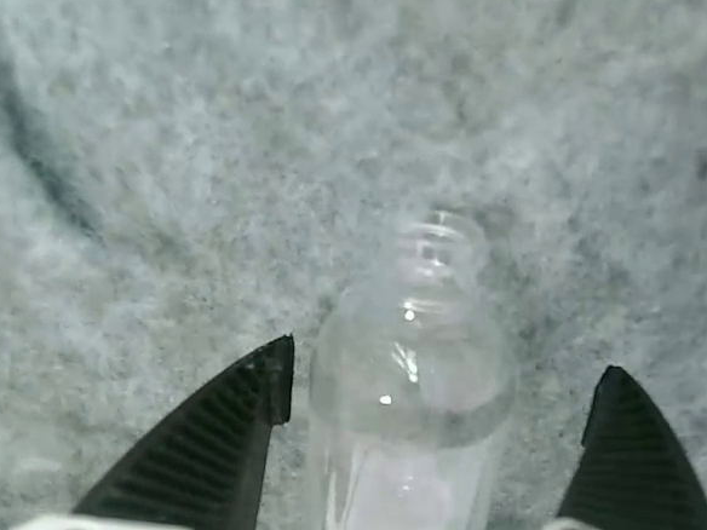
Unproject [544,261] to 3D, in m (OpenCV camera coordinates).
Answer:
(0.047, -0.001, 0.134)

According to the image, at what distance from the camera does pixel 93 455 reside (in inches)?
6.24

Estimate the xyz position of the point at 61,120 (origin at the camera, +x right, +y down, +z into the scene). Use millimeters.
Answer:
(-66, -33, 124)

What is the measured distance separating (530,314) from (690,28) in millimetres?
71

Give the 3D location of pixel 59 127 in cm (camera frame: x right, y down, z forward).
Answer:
(-6.7, -3.1, 12.4)

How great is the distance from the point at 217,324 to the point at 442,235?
62 millimetres

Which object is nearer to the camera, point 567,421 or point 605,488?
point 605,488

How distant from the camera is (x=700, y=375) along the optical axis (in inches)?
5.62

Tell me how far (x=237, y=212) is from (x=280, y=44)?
1.52 inches

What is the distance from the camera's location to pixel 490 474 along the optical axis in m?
0.158

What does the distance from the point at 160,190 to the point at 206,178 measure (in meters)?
0.012

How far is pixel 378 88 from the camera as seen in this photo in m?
0.117

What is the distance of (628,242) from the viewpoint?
0.132 meters

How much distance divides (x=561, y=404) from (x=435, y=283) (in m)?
0.049

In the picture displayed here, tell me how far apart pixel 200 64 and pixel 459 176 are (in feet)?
0.205

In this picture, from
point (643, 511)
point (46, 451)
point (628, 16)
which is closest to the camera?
point (643, 511)

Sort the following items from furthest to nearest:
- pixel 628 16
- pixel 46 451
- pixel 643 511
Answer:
pixel 46 451
pixel 628 16
pixel 643 511

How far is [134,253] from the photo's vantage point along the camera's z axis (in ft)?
0.443

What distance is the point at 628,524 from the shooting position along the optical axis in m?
0.079

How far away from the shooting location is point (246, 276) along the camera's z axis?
0.136m

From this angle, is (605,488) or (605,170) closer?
(605,488)

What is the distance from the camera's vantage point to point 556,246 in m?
0.132

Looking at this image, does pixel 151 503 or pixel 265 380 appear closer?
pixel 151 503
